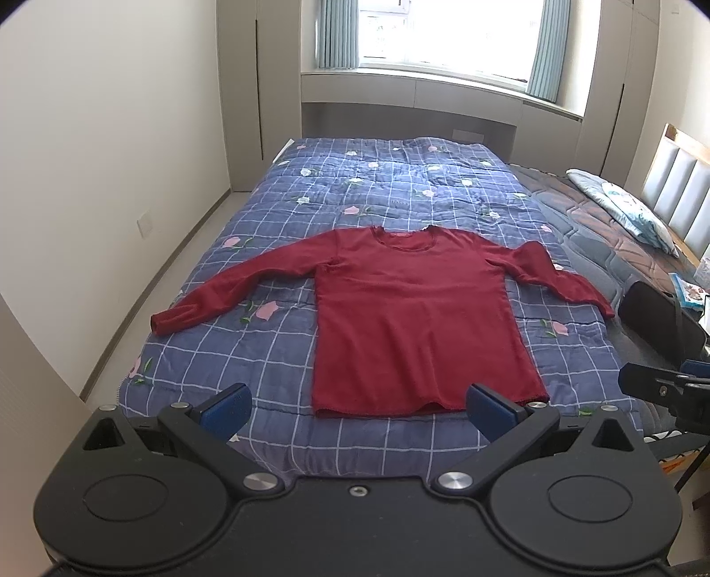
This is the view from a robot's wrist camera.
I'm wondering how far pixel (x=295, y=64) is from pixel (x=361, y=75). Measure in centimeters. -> 40 centimetres.
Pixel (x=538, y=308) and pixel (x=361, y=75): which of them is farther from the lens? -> Pixel (x=361, y=75).
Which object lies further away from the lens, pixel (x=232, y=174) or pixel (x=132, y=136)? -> Pixel (x=232, y=174).
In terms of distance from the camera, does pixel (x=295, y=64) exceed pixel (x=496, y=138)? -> No.
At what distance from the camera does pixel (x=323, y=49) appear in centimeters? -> 188 centimetres.
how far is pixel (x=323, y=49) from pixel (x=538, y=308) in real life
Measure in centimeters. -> 220 centimetres.
